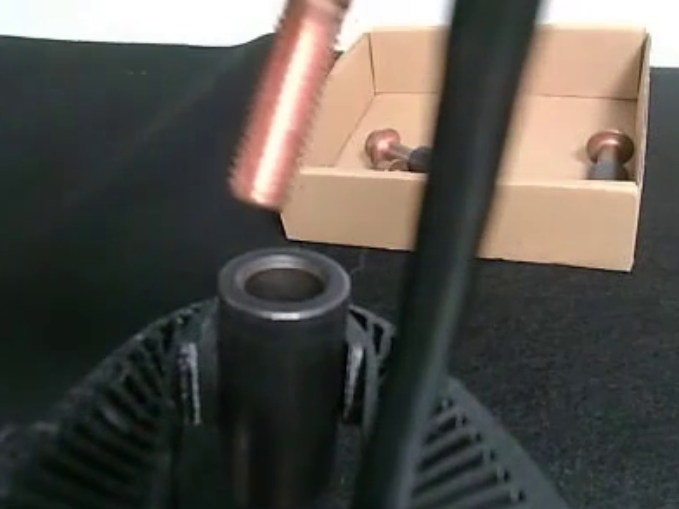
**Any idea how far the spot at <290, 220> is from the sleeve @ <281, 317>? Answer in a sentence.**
The direct distance between the spot at <290, 220> and the sleeve @ <281, 317> works out to 25.0cm.

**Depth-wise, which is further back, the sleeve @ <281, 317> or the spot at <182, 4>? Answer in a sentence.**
Between the sleeve @ <281, 317> and the spot at <182, 4>, the one lying at greater depth is the spot at <182, 4>.

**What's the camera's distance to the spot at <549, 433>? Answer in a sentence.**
The distance between the lens and the spot at <549, 433> is 26.3cm.

